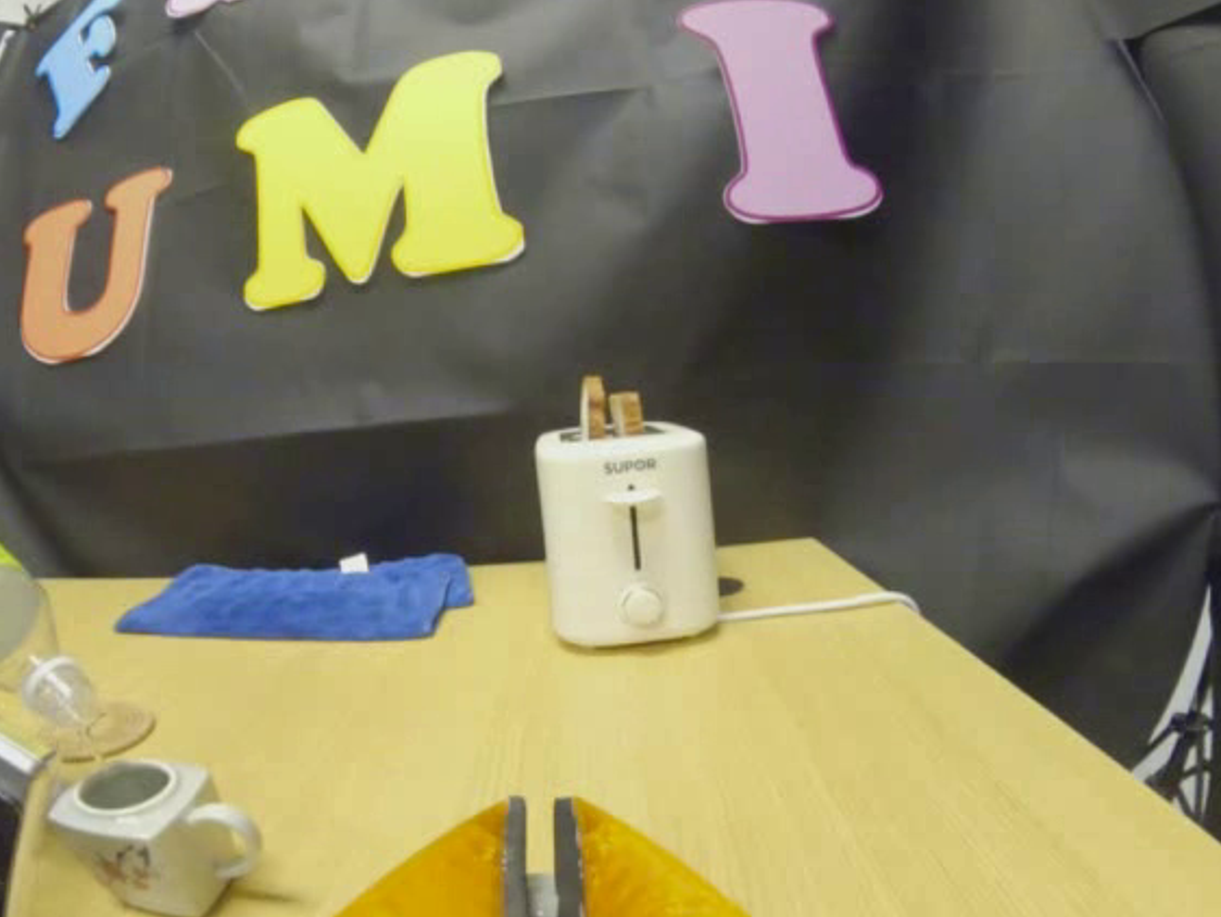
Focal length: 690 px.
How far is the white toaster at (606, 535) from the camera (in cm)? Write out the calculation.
Physical span ~ 12.0 cm
Edges: (543, 542), (712, 524)
Span in the image = sqrt((712 - 543)**2 + (542 - 524)**2) = 170 px
Depth = focal length * physical span / span in the image = 690 * 12.0 / 170 = 48.7 cm
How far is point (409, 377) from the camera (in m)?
0.730
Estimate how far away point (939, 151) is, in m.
0.529
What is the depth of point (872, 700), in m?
0.349
